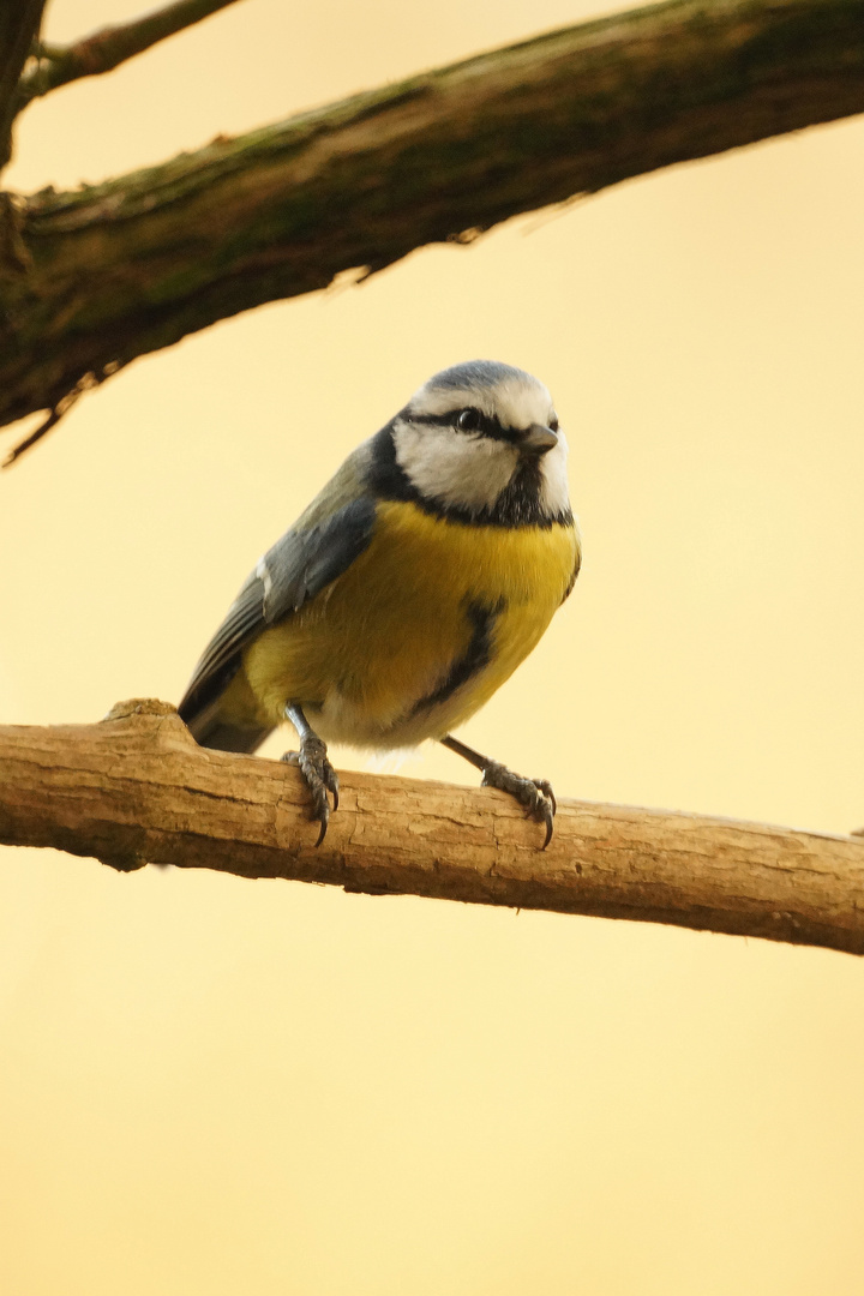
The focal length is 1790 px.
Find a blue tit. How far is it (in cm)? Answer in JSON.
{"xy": [405, 586], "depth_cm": 27.4}
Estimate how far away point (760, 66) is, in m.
0.246
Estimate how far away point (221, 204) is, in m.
0.247
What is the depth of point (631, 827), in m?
0.267
